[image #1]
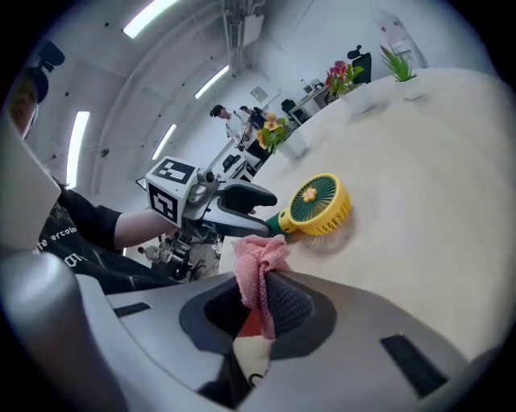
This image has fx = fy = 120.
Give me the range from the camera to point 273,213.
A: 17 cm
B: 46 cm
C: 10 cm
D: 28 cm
D
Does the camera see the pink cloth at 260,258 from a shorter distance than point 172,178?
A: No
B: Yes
B
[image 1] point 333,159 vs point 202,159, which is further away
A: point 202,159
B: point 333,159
A
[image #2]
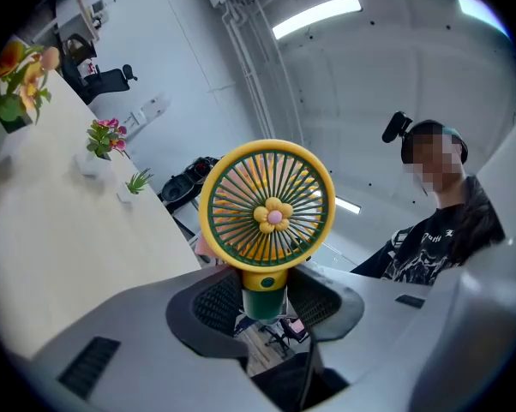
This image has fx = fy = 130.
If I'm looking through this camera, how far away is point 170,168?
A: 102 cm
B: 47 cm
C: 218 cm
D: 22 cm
C
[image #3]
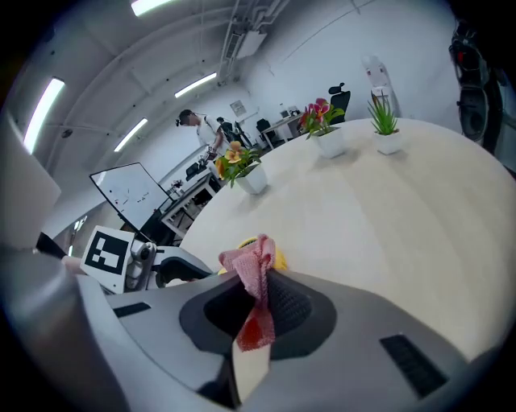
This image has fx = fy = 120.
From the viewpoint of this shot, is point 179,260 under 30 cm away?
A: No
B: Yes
B
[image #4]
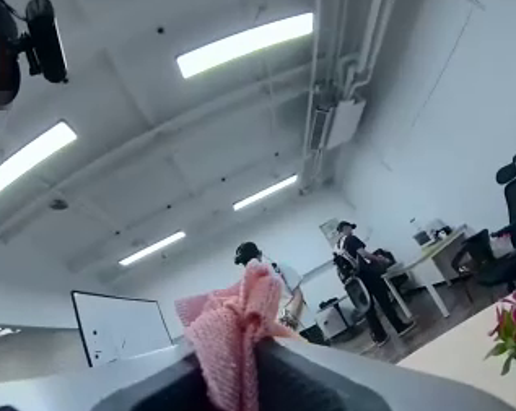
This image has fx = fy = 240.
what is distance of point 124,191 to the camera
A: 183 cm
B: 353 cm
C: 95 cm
B
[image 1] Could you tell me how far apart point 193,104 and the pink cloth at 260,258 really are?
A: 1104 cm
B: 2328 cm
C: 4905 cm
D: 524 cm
D
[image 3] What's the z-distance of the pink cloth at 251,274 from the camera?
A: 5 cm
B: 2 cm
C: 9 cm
C
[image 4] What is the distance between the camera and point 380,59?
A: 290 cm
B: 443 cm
A
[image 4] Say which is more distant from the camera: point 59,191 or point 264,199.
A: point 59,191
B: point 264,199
B
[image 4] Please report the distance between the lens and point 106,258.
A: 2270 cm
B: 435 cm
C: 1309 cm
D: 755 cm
B
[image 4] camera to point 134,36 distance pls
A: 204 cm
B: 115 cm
A
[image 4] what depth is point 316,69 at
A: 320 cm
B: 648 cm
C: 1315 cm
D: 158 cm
A
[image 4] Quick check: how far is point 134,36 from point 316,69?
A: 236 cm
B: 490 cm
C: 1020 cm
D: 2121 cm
A
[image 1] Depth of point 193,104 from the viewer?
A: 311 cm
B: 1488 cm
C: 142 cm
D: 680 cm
A
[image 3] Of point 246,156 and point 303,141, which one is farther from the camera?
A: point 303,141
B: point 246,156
A
